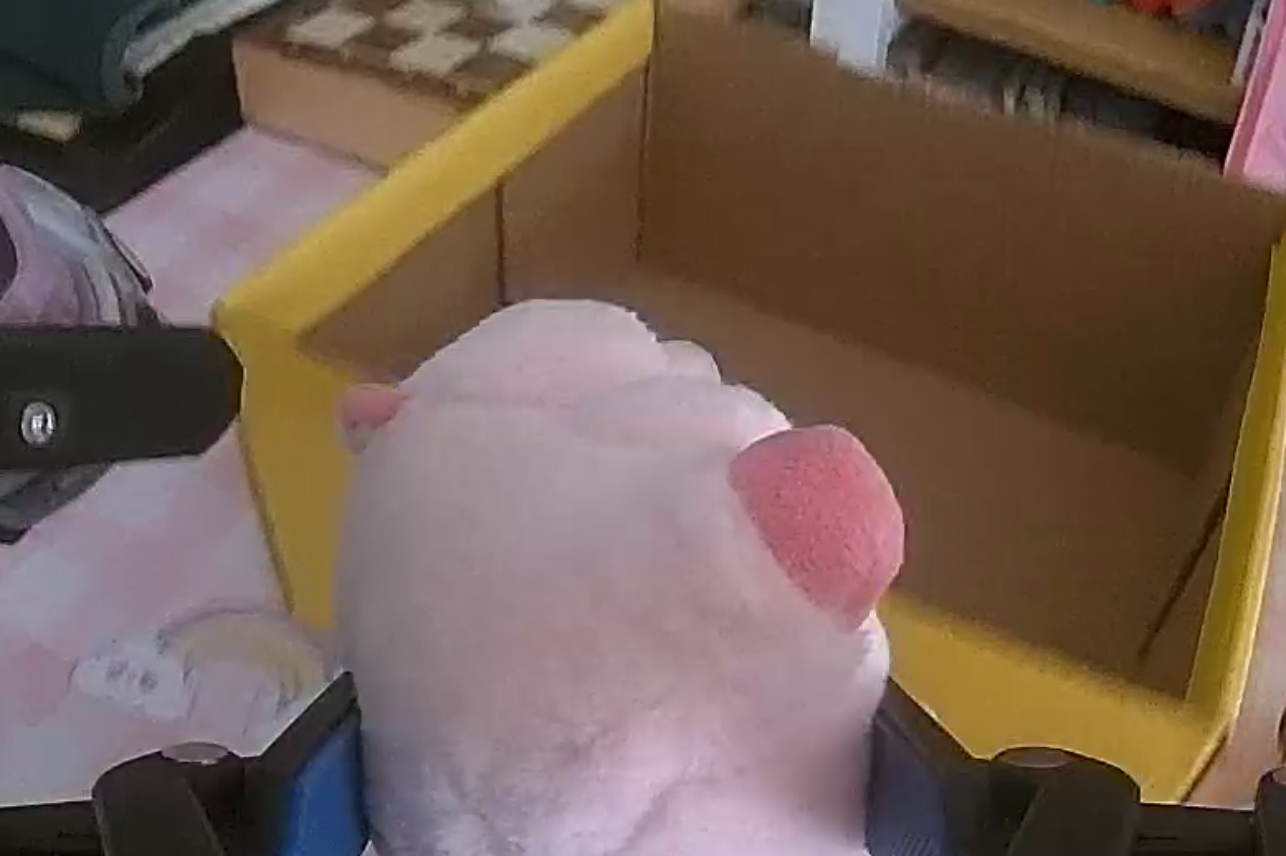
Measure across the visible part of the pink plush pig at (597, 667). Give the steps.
Actual size ≈ 5.6 cm
Edges: (340, 649), (883, 687)
Apparent size = √((883 - 340)² + (687 - 649)²) = 544 px
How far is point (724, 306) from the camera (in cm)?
47.5
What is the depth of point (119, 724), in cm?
33.2
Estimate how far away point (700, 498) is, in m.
0.114
